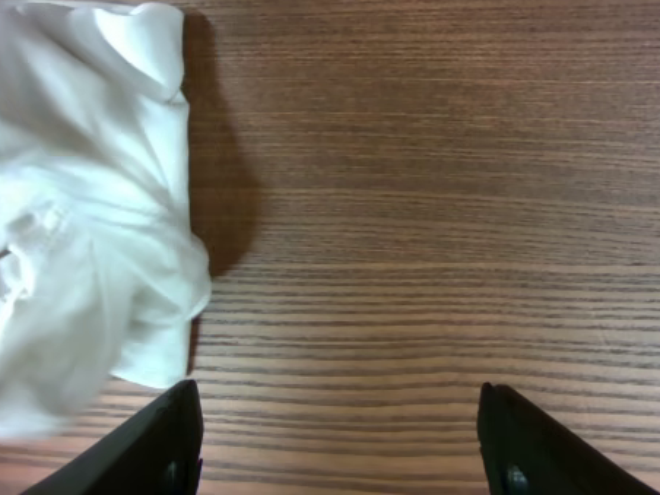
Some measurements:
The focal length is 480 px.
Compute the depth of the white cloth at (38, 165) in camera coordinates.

Looks like 0.170 meters.

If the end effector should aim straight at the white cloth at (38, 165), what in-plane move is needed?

0.113 meters to the left and 0.022 meters up in the end effector's frame.

